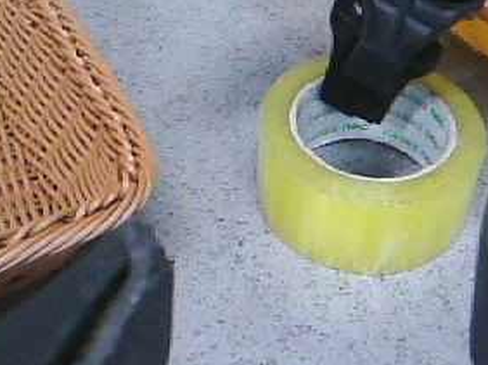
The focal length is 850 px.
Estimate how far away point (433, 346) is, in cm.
37.3
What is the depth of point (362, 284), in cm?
39.5
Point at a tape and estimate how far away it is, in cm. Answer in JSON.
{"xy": [364, 222], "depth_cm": 37.5}
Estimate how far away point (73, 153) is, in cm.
38.7
